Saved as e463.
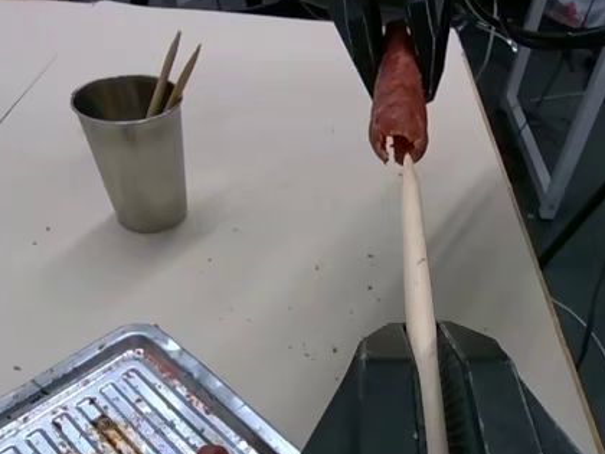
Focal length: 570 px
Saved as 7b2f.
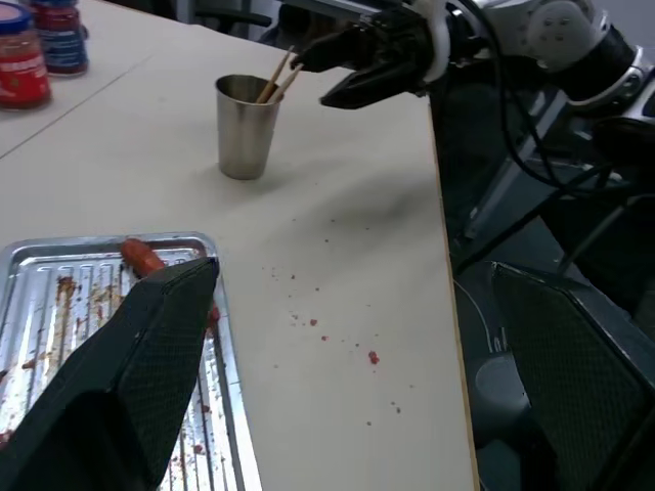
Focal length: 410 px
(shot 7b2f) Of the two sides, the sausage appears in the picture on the left.
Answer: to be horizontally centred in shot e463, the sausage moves left.
